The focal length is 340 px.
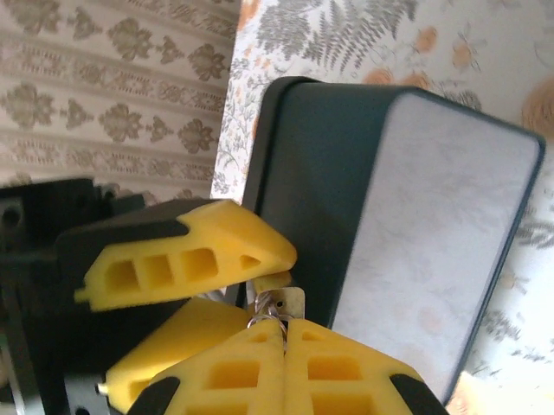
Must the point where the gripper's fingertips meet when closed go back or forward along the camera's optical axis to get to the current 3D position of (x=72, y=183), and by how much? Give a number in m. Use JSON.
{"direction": "forward", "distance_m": 0.033}

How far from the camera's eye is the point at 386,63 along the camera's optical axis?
0.297 m

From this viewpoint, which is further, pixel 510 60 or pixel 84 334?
pixel 510 60

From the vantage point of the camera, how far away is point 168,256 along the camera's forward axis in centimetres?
10.3

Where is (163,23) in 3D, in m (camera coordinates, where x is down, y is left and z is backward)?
(-0.324, 0.205, -0.590)

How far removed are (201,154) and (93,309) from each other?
606 millimetres

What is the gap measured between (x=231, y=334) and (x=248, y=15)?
0.552m

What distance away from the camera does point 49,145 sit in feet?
1.803

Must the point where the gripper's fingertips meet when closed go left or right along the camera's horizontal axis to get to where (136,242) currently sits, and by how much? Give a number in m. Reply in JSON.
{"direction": "left", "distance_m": 0.044}

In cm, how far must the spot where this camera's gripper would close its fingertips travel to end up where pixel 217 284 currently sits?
2.6

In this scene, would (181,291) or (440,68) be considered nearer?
(181,291)

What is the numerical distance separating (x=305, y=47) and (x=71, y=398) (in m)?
0.401

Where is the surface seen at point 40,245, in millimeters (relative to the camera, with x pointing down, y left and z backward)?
(12, 79, -110)

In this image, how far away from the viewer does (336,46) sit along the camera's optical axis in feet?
1.167

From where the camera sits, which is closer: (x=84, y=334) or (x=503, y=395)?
(x=84, y=334)

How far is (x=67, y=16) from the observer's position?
520mm

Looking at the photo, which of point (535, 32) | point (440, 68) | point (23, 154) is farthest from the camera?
point (23, 154)

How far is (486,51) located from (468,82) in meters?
0.021

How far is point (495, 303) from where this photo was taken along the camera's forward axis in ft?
0.692

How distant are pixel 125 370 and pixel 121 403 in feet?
0.036

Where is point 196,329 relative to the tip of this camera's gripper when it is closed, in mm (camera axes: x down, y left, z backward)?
(10, 32, -32)

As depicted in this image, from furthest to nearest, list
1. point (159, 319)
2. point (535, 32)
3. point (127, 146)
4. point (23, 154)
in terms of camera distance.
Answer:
point (127, 146) → point (23, 154) → point (535, 32) → point (159, 319)

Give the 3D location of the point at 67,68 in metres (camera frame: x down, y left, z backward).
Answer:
(-0.223, 0.340, -0.537)

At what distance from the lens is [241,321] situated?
0.425ft

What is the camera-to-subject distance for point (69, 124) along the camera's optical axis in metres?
0.556

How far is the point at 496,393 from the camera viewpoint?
0.207m

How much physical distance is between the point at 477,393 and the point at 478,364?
19 millimetres
